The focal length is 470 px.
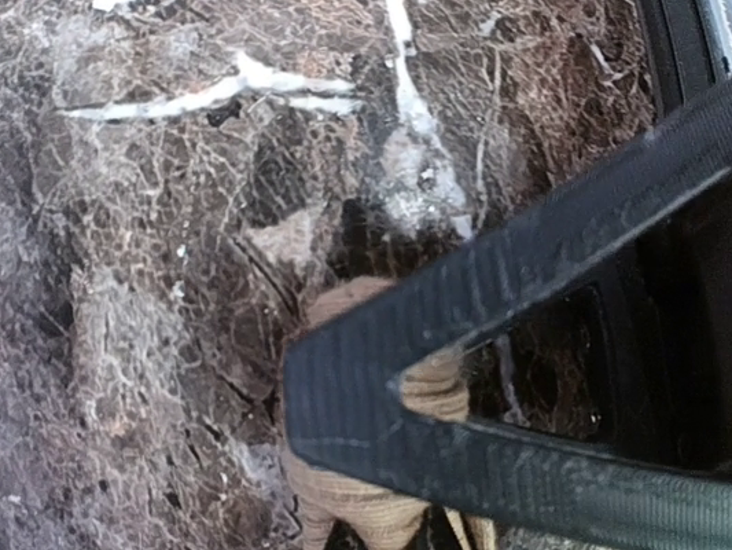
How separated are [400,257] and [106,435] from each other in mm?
82

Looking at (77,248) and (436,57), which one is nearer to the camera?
(77,248)

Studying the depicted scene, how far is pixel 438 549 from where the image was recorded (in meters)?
0.071

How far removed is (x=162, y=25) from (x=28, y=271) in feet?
0.219

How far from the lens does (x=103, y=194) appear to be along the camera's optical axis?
3.73 inches

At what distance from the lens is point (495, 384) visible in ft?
0.388

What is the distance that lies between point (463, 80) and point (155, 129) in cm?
8.0

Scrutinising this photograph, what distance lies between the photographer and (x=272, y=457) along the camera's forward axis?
0.339 feet

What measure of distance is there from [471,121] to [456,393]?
0.229 feet

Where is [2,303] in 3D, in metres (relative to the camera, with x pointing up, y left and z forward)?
(-0.007, 0.085, 0.087)

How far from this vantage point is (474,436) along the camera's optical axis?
0.049m

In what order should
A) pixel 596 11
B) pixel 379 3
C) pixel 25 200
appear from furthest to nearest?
pixel 596 11 → pixel 379 3 → pixel 25 200

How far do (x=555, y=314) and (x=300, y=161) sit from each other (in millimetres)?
80

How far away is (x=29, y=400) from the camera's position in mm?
88

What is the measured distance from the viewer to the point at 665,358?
0.309 ft

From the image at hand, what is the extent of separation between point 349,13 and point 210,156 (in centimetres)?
5.2

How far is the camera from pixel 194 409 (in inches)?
3.90

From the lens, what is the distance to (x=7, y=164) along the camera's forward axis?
88 mm

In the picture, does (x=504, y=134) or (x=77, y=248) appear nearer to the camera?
(x=77, y=248)

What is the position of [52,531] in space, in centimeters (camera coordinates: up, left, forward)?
(-6.3, 7.9, 8.8)

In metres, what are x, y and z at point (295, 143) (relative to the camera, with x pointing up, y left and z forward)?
(0.030, 0.016, 0.106)

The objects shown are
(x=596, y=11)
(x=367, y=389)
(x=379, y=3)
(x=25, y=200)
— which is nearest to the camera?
(x=367, y=389)

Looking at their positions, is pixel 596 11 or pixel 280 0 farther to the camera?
pixel 596 11
